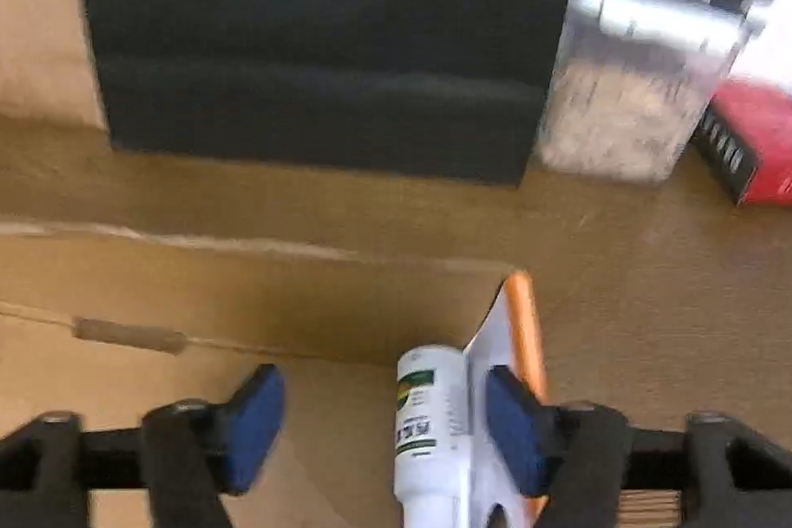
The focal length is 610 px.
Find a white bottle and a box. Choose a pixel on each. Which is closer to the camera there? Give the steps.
White bottle: at (432, 428), depth ≈ 21.7 cm
Box: at (763, 147), depth ≈ 33.1 cm
Comparison: 21.7 < 33.1
Closer to the camera: white bottle
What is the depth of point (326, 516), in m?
0.215
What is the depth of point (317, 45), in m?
0.296
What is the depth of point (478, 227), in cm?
32.9
